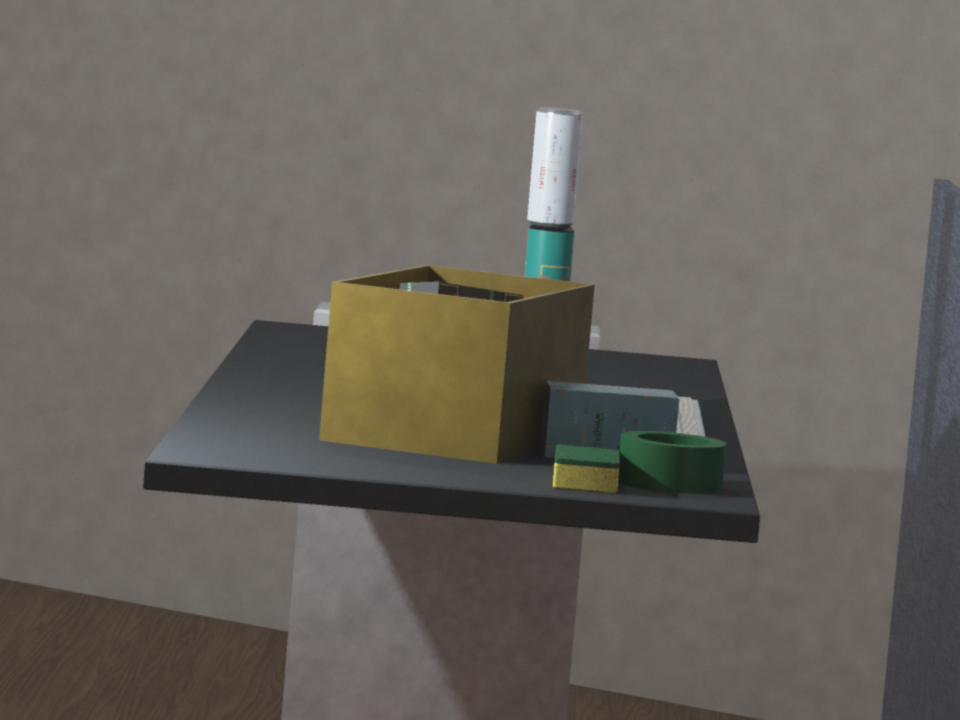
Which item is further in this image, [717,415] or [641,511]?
[717,415]

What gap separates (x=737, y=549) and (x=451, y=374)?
3.558 metres

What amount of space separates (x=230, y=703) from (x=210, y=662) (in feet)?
1.239

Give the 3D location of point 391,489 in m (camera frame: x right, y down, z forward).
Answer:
(-0.089, 0.130, 4.133)

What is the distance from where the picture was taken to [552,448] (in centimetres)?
440.2

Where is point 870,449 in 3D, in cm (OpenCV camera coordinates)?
(73.0, 16.7, 769.5)

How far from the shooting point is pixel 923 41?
24.918 ft

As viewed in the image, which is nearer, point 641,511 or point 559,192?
point 641,511

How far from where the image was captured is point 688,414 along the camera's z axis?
15.548 feet

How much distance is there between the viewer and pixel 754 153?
7770mm

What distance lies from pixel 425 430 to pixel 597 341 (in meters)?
1.449

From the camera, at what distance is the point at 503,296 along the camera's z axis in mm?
4506

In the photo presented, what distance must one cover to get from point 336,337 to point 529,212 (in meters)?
0.432

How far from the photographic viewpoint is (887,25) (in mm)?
7627

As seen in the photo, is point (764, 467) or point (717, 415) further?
point (764, 467)

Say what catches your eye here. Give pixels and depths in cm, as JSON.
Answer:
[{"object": "box", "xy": [602, 414], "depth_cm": 440.2}, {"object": "can", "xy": [555, 167], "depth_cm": 469.8}]

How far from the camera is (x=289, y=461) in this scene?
4214 mm

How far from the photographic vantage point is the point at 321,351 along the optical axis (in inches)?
204.56
